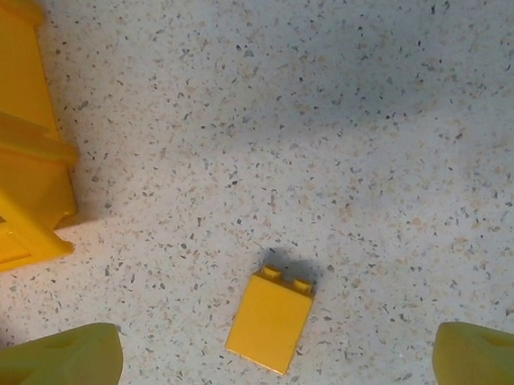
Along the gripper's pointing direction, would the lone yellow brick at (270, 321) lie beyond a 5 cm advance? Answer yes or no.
yes
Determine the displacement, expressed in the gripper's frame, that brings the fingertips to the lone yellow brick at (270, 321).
0.2 cm to the left, 6.2 cm down and 7.1 cm forward
